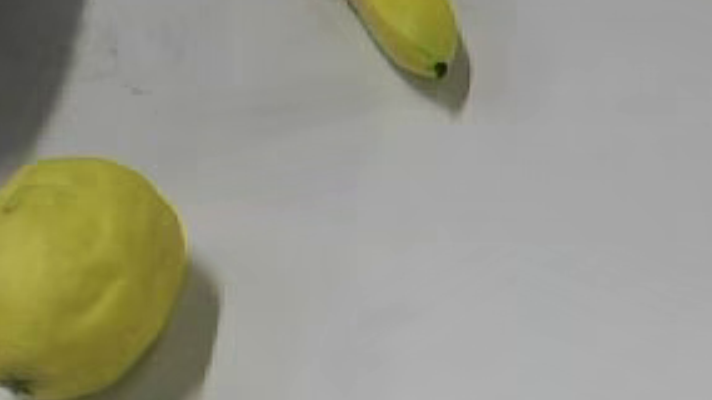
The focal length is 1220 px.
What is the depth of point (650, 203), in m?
0.413
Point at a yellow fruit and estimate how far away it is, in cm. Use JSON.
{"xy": [71, 276], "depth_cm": 34.1}
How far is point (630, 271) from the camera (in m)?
0.396
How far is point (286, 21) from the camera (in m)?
0.477
